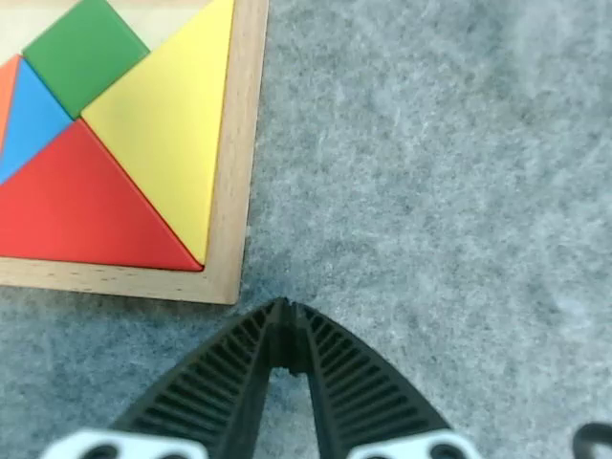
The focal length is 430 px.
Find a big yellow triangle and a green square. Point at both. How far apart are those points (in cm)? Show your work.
Big yellow triangle: pixel (156, 119), depth: about 14.2 cm
Green square: pixel (86, 52), depth: about 14.8 cm
Difference across the image: about 3.6 cm
Depth difference = 14.8 - 14.2 = 0.6 cm
Total distance = sqrt(difference across the image^2 + depth difference^2) = sqrt(3.6^2 + 0.6^2) = 3.6 cm
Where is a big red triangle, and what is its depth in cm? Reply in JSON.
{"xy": [71, 207], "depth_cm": 14.0}
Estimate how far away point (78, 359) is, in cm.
14.2
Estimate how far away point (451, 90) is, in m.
0.14
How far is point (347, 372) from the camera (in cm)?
9.6
